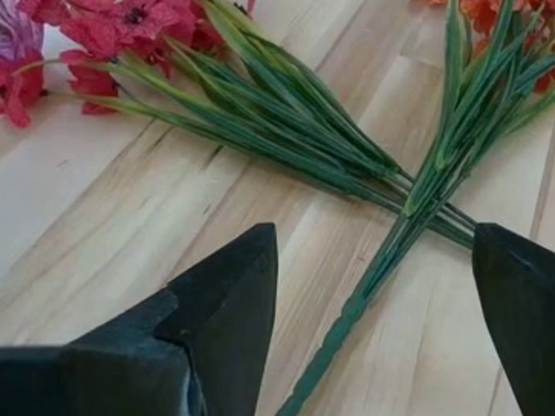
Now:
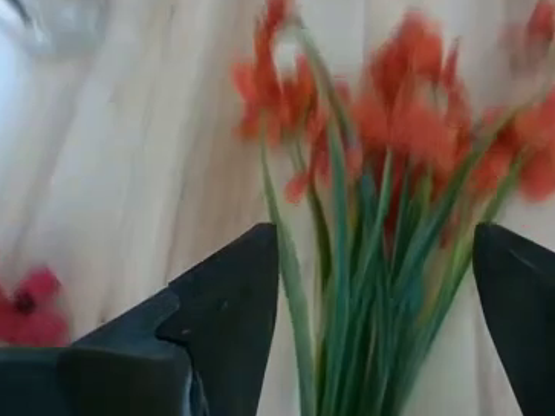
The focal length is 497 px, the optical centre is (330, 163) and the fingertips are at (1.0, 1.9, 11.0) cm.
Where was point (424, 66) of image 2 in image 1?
out of view
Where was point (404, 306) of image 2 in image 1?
[520, 91]
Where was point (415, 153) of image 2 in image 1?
out of view
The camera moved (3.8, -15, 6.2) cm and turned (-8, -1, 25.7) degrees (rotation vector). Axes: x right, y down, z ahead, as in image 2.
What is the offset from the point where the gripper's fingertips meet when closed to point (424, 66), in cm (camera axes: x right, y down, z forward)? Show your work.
Same point in image 1: out of view, so can't triangulate
Estimated depth ≈ 17.3 cm
Right of the camera = (x - centre x) * depth / focal length = (424 - 330) * 17.3 / 497 = 3.3 cm
Down from the camera = (y - centre y) * depth / focal length = (66 - 163) * 17.3 / 497 = -3.4 cm
From the fingertips = (right, down, depth) - fingertips = (3.3, -3.4, 17.3) - (1.0, 1.9, 11.0) = (2.3, -5.3, 6.3) cm
Between the fingers? no
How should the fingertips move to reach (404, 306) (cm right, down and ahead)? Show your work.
Same point in image 1: (520, 91)
Lens distortion: small
Corrected for the turn = (520, 91) rotated by (8, 1, -25.7) degrees = (470, -62)
Parallax in y = -62 - 306 = -368 px
Pixels from centre = -62 - 163 = -225 px
Depth = (focal length * move down - pixels from centre * move ahead) / parallax = (497 * (-15) - (-225) * 6.2) / (-368) = (-7455 - (-1395)) / (-368) = -6060 / (-368) = 16.5 cm
Right of the camera = (x - centre x) * depth / focal length = (404 - 330) * 16.5 / 497 = 2.5 cm
Down from the camera = (y - centre y) * depth / focal length = (306 - 163) * 16.5 / 497 = 4.7 cm
From the fingertips = (right, down, depth) - fingertips = (2.5, 4.7, 16.5) - (1.0, 1.9, 11.0) = (1.5, 2.8, 5.5) cm
Between the fingers? no
